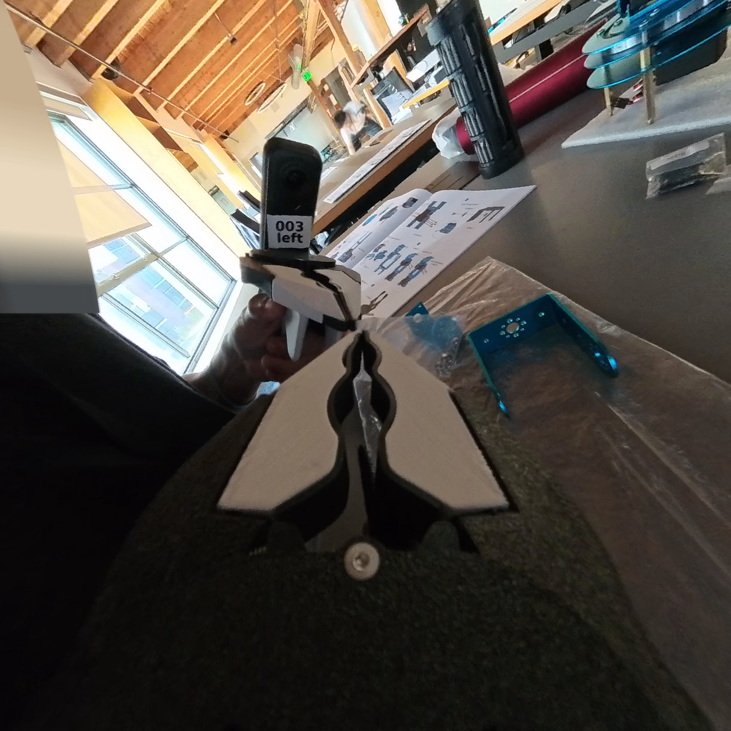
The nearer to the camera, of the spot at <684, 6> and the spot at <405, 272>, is the spot at <684, 6>.
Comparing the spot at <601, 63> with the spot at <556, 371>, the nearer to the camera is the spot at <556, 371>.
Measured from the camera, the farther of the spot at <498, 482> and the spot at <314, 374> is the spot at <314, 374>.
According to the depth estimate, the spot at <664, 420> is 14 cm from the camera.
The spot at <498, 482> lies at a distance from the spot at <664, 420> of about 12 cm.
